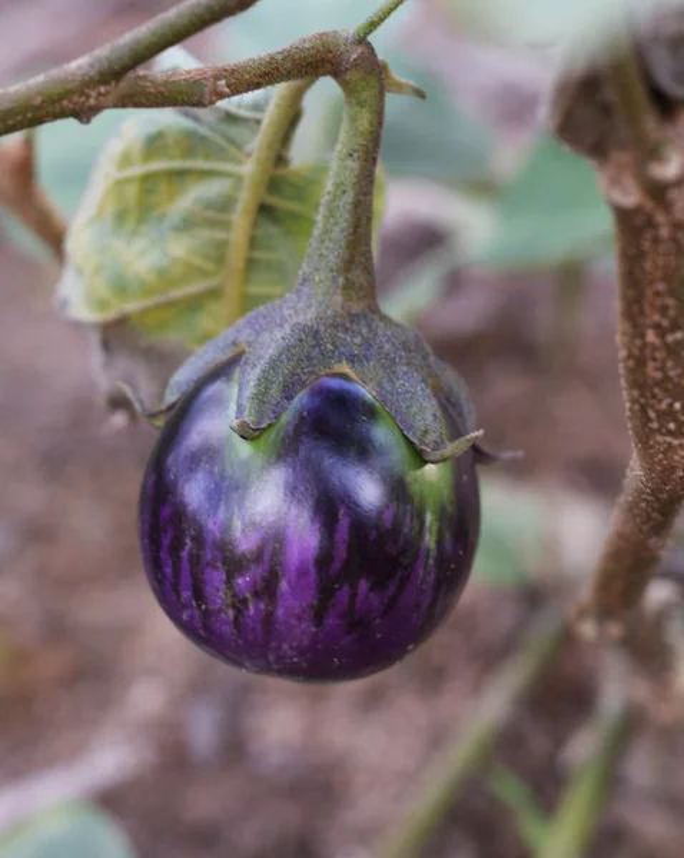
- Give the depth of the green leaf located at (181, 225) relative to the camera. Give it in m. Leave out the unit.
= 0.36
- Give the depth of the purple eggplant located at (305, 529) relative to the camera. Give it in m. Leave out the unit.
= 0.28
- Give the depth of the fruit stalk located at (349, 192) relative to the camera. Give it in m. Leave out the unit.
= 0.28
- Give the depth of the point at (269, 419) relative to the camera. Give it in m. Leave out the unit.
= 0.28
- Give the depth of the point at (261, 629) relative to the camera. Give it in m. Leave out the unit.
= 0.28
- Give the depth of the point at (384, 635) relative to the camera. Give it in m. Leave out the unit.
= 0.28
